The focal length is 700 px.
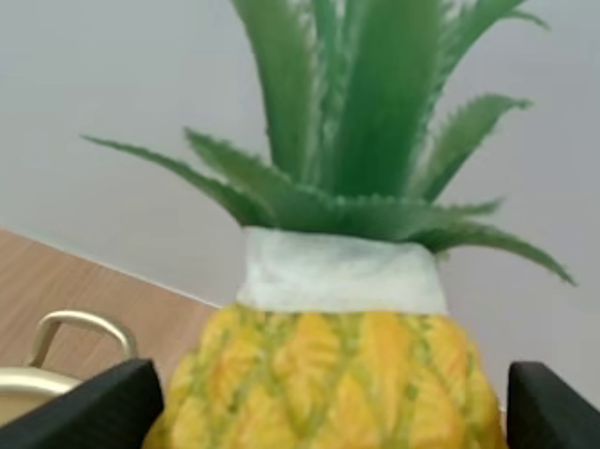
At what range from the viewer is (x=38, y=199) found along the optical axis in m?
0.487

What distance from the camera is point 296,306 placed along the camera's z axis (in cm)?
10.5

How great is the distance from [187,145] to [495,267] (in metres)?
0.175

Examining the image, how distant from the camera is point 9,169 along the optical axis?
1.573ft

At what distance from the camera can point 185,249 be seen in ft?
1.487

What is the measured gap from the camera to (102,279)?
19.46 inches

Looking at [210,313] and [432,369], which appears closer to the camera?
[432,369]

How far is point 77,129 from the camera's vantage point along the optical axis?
424 mm

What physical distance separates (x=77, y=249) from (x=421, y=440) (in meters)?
0.447

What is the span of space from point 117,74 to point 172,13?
0.196ft

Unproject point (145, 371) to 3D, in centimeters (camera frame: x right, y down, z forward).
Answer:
(-2.5, 2.4, 11.9)

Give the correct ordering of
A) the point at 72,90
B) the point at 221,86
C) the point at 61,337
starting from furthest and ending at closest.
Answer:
1. the point at 61,337
2. the point at 72,90
3. the point at 221,86

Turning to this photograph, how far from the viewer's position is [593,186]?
293 mm

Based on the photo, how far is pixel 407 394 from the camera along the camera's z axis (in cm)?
9.5

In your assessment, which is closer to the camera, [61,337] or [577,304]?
[577,304]

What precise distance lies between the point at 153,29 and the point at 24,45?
0.091 meters

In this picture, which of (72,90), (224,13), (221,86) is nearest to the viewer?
(224,13)

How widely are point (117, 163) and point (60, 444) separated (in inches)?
13.72

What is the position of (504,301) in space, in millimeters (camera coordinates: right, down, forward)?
(110, 42, 363)

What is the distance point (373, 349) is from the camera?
98mm

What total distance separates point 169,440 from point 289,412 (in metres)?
0.020

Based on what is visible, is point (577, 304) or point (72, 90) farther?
point (72, 90)

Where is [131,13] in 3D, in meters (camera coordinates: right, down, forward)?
(-0.080, -0.102, 0.348)
